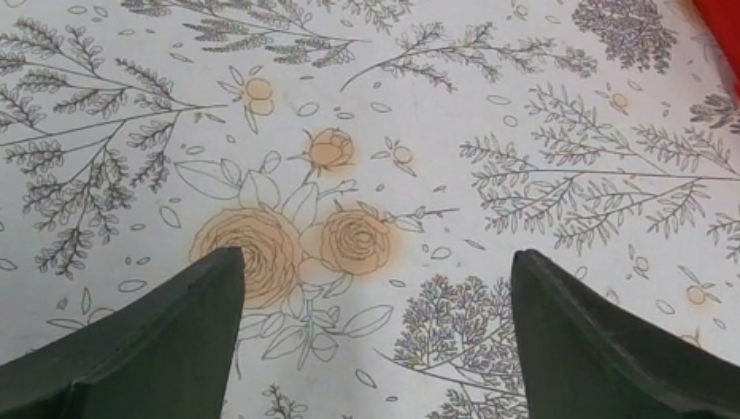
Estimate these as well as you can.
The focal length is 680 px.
Query: Determine whether the point at (x=399, y=146) is positioned farther from the camera than the point at (x=223, y=353). Reply YES or NO.
Result: YES
Query: Compute the depth of the point at (x=310, y=221) in camera coordinates.
Result: 25.7 centimetres
Query: distance camera the point at (x=248, y=196)
Result: 25.6 centimetres
